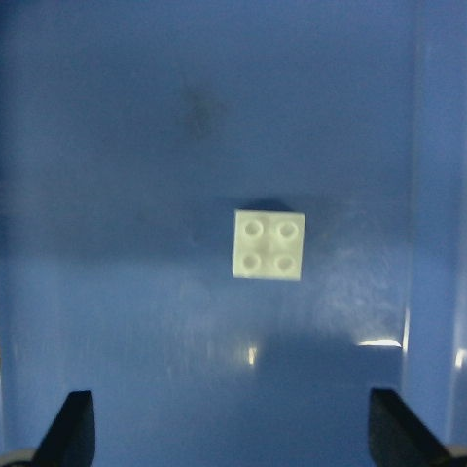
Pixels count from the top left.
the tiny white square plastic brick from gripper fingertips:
9 centimetres
